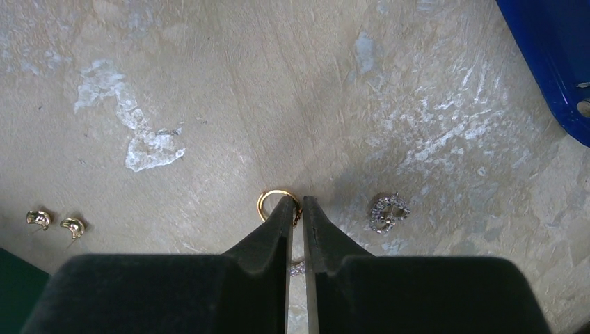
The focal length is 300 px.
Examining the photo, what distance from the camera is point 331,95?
13.5 cm

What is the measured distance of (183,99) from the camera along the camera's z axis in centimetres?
14.2

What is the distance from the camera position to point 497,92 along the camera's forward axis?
0.128 m

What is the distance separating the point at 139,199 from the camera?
0.527 ft

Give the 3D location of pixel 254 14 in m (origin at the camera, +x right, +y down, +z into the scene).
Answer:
(-0.020, -0.067, 0.128)

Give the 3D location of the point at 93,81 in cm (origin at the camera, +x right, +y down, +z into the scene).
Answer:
(-9.9, -4.3, 14.3)

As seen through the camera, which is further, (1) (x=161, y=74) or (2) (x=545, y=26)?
(1) (x=161, y=74)

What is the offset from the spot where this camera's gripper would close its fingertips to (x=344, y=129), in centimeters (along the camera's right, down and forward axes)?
(2.2, -3.5, -1.0)

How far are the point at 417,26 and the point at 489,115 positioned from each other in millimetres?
50

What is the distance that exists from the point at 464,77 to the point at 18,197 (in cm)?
23.8

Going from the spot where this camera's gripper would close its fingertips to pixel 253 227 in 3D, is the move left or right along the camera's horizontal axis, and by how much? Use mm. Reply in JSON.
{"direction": "left", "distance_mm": 23}

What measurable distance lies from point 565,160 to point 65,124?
24.0 cm

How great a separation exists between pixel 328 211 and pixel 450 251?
0.066 meters

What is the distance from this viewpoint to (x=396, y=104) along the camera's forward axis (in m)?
0.134

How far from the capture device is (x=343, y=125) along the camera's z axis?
5.47 inches

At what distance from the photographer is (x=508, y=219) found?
0.477ft

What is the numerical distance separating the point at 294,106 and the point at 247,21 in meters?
0.041

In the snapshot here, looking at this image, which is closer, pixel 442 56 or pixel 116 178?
pixel 442 56

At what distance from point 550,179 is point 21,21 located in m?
0.254

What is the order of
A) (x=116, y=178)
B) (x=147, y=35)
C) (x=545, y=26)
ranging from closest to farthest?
(x=545, y=26), (x=147, y=35), (x=116, y=178)

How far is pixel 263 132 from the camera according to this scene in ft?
0.470

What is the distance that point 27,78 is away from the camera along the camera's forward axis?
14.6 centimetres

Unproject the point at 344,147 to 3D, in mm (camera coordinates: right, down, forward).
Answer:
(20, -12, 142)

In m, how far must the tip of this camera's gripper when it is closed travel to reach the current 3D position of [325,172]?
0.020

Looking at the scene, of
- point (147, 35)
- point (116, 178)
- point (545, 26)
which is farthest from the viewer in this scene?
point (116, 178)

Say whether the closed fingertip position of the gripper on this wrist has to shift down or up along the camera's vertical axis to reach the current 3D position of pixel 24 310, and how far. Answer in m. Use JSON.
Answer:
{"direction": "down", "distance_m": 0.060}
